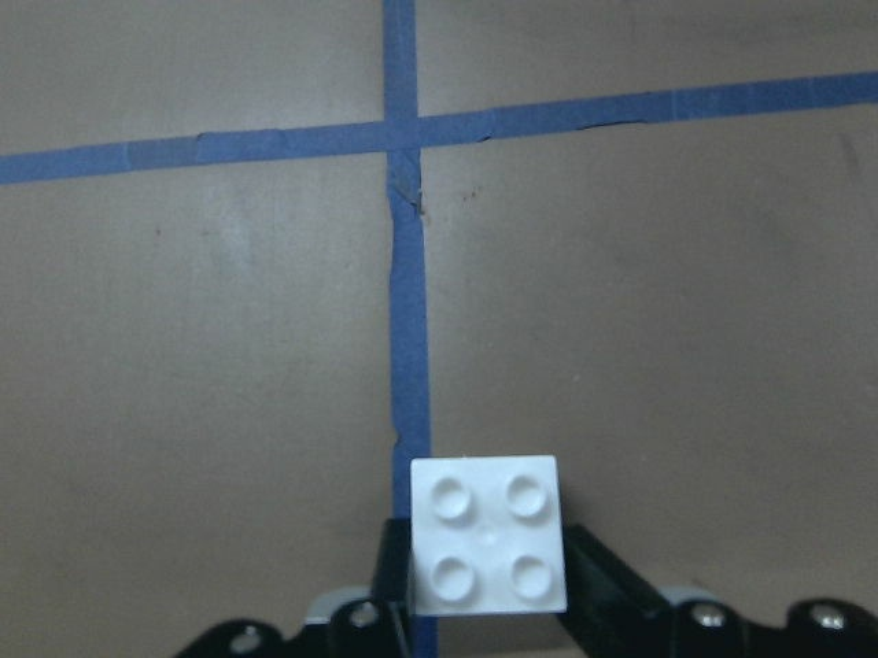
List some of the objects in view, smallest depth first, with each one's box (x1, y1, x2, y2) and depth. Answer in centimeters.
1. blue tape: [384, 0, 438, 658]; 17.2 cm
2. blue tape: [0, 0, 878, 185]; 18.5 cm

